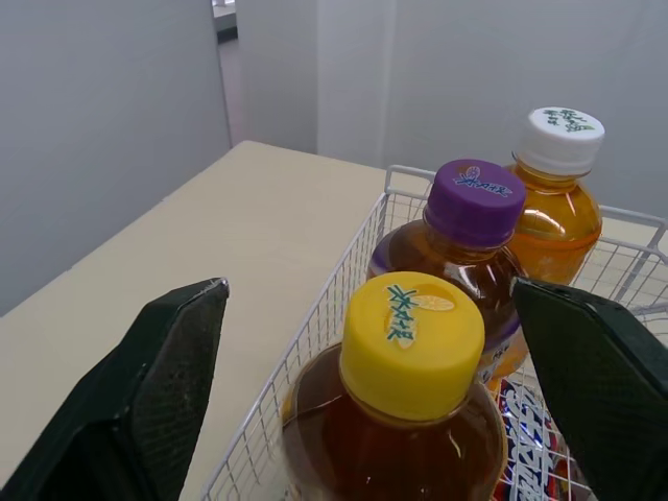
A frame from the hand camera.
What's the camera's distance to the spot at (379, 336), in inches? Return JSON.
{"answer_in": 3.2}

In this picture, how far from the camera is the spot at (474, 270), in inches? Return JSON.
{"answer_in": 5.6}

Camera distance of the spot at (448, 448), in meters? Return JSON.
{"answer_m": 0.094}

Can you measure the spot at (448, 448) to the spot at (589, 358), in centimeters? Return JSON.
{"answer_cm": 3.9}

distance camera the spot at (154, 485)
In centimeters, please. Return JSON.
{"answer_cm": 6.3}

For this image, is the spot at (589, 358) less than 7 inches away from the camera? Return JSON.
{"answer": true}

